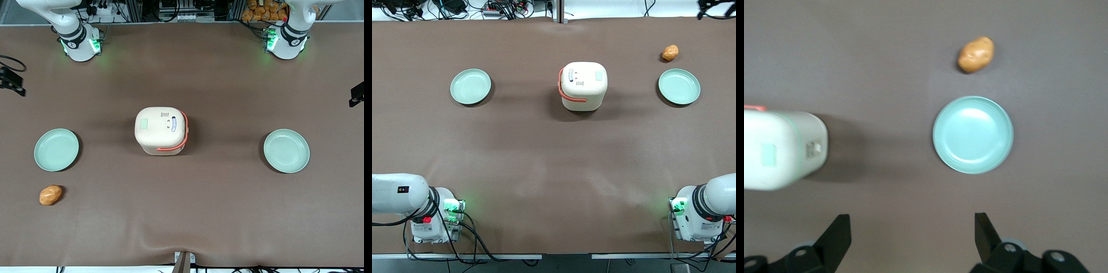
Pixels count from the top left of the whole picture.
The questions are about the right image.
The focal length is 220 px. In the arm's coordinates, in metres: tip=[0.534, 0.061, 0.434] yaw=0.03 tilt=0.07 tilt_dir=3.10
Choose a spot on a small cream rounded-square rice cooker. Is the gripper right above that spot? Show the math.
Small cream rounded-square rice cooker: at (781, 149)
Spot straight below the gripper: (936, 137)
Error right in the image ≈ -0.299 m
Error up in the image ≈ 0.001 m
Image right, in the arm's axes = (cos(yaw), sin(yaw)) = (cos(0.03), sin(0.03)) = (1.000, 0.030)
Image up, in the arm's axes = (-sin(yaw), cos(yaw)) = (-0.030, 1.000)
Move = error right * image right + error up * image up = -0.299 * (1.000, 0.030) + 0.001 * (-0.030, 1.000) = (-0.299, -0.008) m
Goal = tip + move = (0.534, 0.061) + (-0.299, -0.008) = (0.235, 0.053) m
Distance to move = sqrt((-0.299)^2 + (-0.008)^2) = 0.299 m
Lined up (within 0.02 m)? 0.299 >= 0.02, so no
